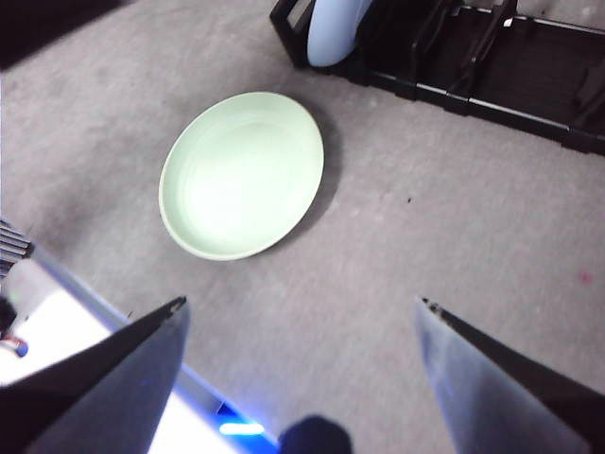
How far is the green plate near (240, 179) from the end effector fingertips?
That's about 376 mm.

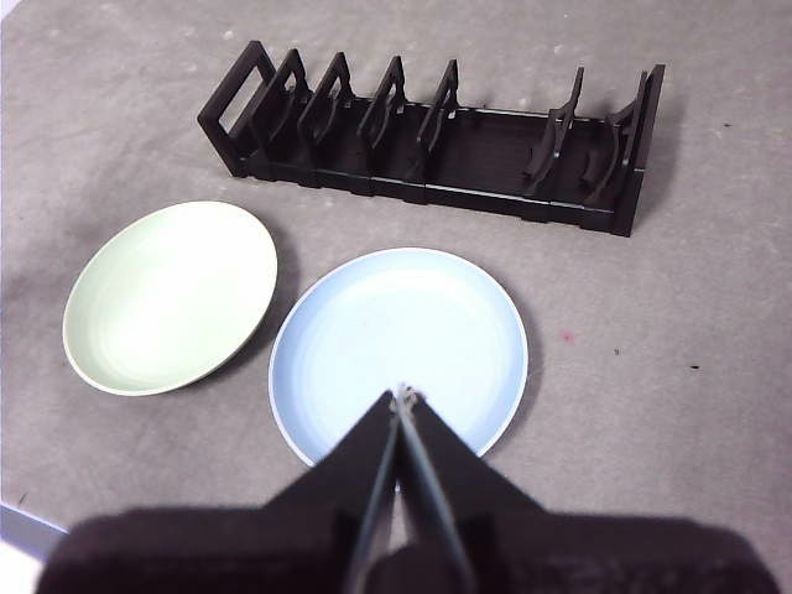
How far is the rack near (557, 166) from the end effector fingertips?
That's about 420 mm.

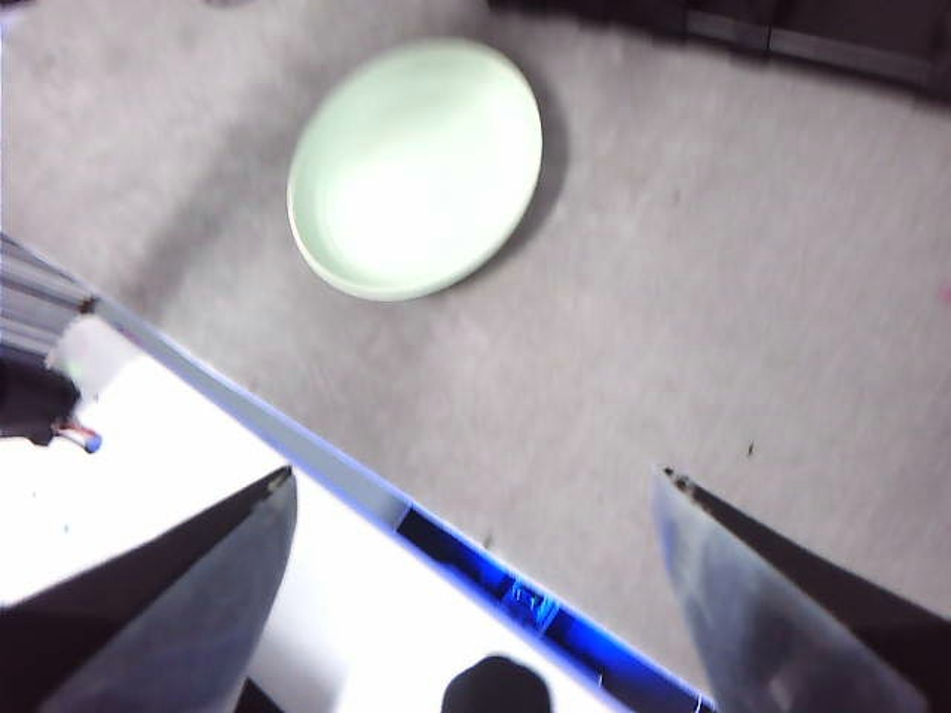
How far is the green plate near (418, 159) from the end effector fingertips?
That's about 412 mm.

